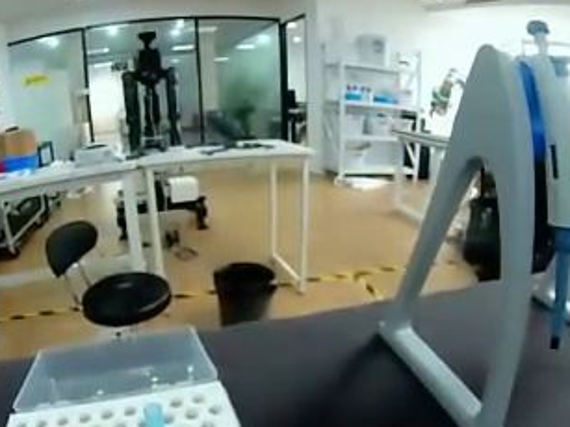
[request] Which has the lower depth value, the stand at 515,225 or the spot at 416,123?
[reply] Should be the stand at 515,225.
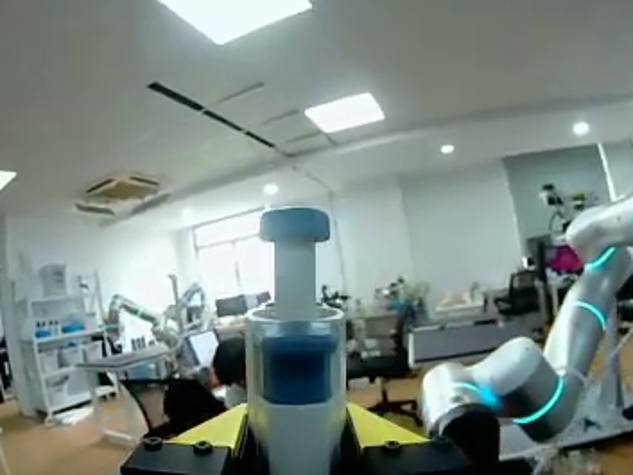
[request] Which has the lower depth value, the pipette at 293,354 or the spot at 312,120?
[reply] Should be the pipette at 293,354.
